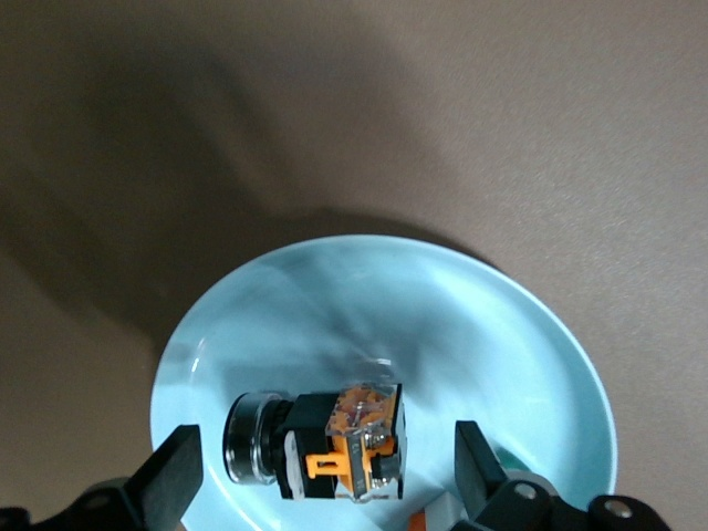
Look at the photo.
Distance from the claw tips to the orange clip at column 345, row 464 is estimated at 0.021 m.
